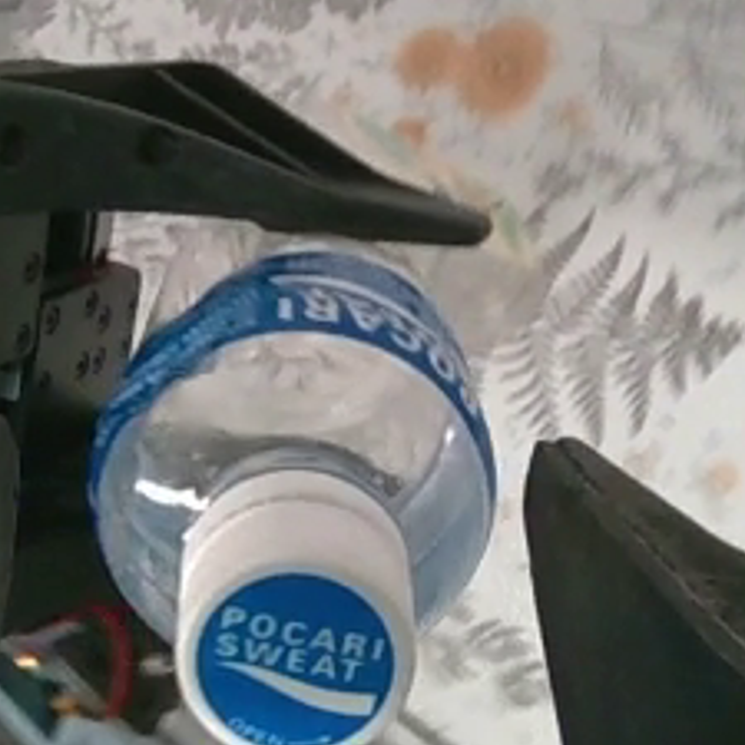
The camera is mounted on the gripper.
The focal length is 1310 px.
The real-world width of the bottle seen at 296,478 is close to 6.1 cm.
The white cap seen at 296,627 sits 15.7 cm from the camera.
